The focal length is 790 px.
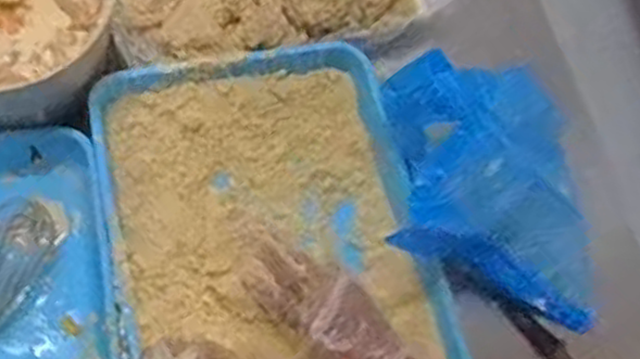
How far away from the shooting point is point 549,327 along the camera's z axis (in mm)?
800

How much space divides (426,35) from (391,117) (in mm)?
174

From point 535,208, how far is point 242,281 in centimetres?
29.3

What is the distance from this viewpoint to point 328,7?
2.803 feet

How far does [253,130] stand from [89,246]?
8.33 inches

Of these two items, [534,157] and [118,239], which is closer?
[118,239]

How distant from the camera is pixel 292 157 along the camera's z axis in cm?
83.4

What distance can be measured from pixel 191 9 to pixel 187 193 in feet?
0.644

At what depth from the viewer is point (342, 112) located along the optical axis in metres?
0.861

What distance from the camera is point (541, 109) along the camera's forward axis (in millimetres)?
851

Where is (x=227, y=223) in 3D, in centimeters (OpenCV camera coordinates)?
(-9.3, 4.5, 77.8)

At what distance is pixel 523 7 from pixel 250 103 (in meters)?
0.369

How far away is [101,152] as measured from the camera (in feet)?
2.480

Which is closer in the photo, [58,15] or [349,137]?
[58,15]

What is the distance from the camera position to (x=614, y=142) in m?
1.943

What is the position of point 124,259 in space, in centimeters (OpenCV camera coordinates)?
(-18.4, 7.6, 71.9)

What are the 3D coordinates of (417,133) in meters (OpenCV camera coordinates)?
(0.089, -0.042, 0.771)

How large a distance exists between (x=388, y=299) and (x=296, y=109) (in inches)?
8.92

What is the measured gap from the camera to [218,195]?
2.609 feet

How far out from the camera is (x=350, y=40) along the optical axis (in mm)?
886
